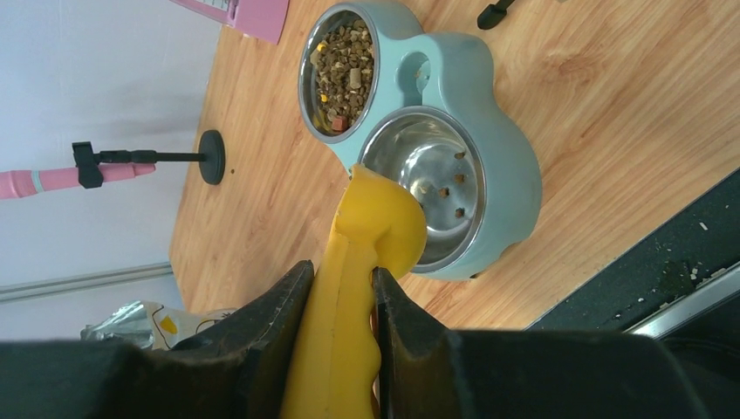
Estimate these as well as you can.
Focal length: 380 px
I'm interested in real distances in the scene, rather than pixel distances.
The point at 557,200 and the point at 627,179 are 4.6cm apart.
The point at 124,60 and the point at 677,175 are 80.0cm apart.
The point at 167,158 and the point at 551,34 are 63.9cm apart.
